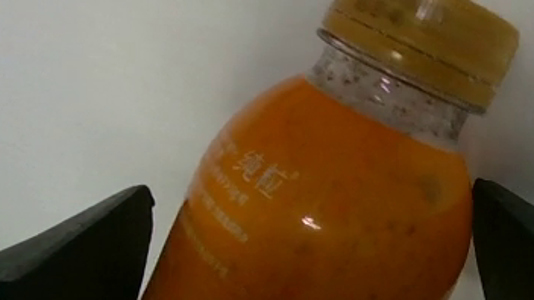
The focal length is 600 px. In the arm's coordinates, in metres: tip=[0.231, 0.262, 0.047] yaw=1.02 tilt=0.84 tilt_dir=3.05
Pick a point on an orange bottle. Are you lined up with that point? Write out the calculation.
Orange bottle: pixel (314, 267)
Spot straight below the gripper: (311, 197)
Offset right in the picture ≈ 0.025 m
Offset up in the picture ≈ 0.002 m
Picture right, in the arm's axes = (cos(yaw), sin(yaw)) = (cos(1.02), sin(1.02)) = (0.523, 0.852)
Picture up, in the arm's axes = (-sin(yaw), cos(yaw)) = (-0.852, 0.523)
Move = offset right × picture right + offset up × picture up = 0.025 × (0.523, 0.852) + 0.002 × (-0.852, 0.523) = (0.011, 0.022) m
Target = tip + move = (0.231, 0.262) + (0.011, 0.022) = (0.242, 0.284) m
Distance to move = √(0.011² + 0.022²) = 0.025 m
Lined up (within 0.02 m)? 0.025 ≥ 0.02, so no
